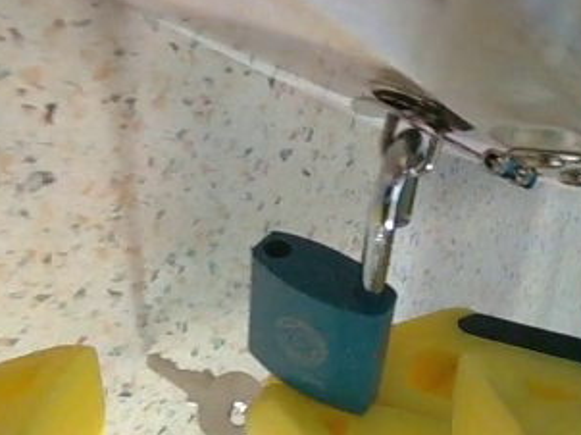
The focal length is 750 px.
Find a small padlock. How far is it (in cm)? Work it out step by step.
Location: (320, 305)
Edge pixels: (261, 241), (386, 271)
Apparent span = √((386 - 261)² + (271 - 241)²) = 129 px
Real span ≈ 2.1 cm
Distance from the camera = focal length × real span / apparent span = 750 × 2.1 / 129 = 12.2 cm
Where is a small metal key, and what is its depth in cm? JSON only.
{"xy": [222, 395], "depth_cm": 13.9}
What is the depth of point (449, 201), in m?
0.273
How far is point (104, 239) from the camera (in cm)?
14.4
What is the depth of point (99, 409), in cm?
9.3
